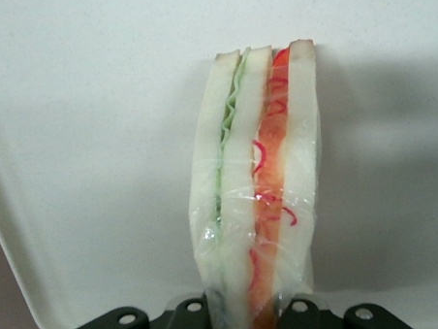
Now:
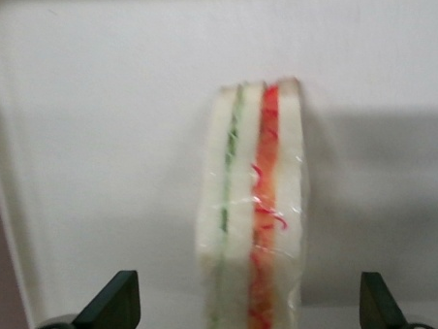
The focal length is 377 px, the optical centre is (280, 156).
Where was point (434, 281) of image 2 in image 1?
out of view
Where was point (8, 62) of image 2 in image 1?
out of view
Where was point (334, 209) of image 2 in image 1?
[341, 160]
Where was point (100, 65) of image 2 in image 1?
[57, 21]
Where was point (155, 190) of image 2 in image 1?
[140, 159]
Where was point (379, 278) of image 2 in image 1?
on the gripper
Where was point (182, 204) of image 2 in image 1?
[172, 171]
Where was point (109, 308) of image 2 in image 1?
on the gripper
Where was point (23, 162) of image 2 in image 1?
out of view
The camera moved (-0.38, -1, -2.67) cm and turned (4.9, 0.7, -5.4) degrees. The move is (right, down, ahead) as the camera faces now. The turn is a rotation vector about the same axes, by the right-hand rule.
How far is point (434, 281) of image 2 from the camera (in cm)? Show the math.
In image 1: out of view, so can't triangulate
Estimated depth ≈ 24.5 cm
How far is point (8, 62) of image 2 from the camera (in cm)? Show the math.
In image 1: out of view, so can't triangulate
Estimated depth ≈ 23.3 cm
